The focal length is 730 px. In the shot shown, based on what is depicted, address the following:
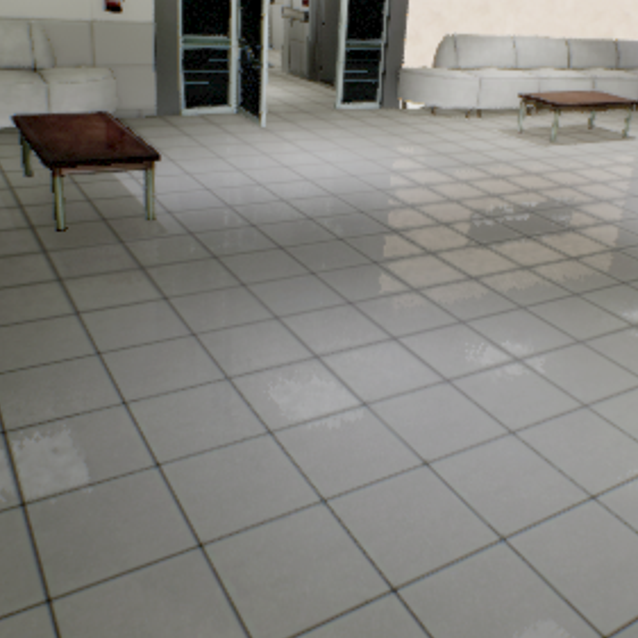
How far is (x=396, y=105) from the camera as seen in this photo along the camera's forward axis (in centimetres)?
1053

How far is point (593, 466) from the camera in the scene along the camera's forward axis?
10.5 ft

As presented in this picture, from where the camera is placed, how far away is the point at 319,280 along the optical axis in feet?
15.9

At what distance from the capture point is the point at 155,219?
5.74 meters

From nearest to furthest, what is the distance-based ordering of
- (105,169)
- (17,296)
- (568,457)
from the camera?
(568,457) < (17,296) < (105,169)

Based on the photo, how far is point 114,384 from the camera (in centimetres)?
367

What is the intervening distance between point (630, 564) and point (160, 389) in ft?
7.24

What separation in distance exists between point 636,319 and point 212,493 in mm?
2988

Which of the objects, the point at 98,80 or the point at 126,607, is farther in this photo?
the point at 98,80

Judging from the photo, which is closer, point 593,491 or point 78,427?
point 593,491

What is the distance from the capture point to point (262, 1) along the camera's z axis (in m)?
8.21

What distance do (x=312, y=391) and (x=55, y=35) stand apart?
6.40 metres

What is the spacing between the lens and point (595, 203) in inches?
267

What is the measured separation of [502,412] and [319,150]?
5082 mm

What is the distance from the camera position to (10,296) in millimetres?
4467

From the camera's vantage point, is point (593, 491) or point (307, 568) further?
point (593, 491)

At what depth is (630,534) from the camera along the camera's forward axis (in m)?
2.84

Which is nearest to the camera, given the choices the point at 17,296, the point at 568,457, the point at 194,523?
the point at 194,523

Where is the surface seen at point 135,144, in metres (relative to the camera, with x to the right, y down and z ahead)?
(-1.41, -1.39, 5.71)

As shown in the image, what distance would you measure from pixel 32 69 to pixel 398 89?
16.2 ft

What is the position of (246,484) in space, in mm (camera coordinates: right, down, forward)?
(-274, 646, 3054)

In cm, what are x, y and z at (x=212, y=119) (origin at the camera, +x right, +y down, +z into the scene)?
(-131, -256, 911)

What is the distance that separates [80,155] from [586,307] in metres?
3.71
